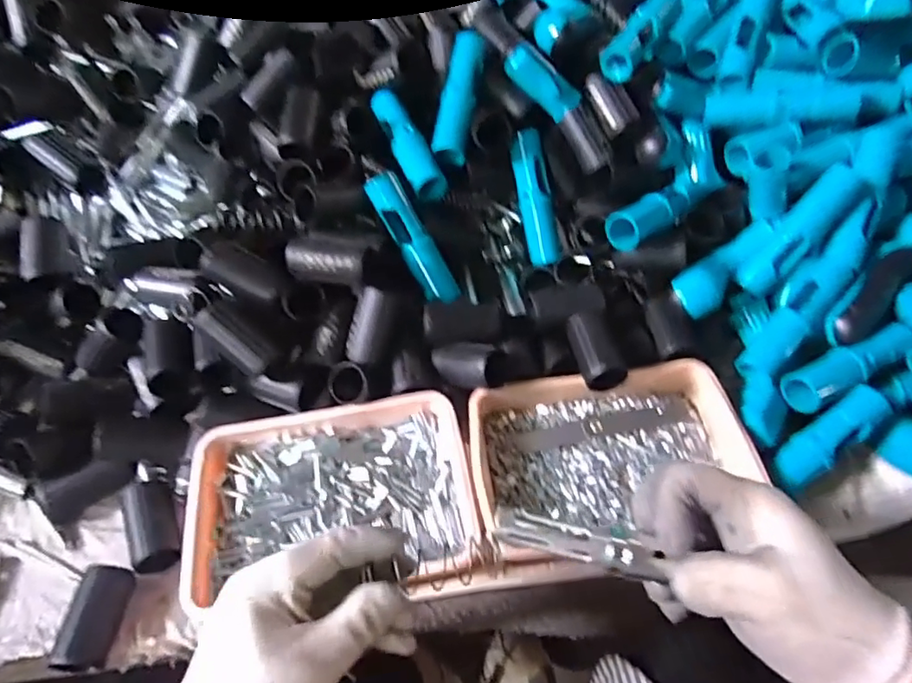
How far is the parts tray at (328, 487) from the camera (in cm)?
42.3
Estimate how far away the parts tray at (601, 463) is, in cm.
43.8
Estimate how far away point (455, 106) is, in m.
0.52
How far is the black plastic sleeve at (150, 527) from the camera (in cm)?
42.9
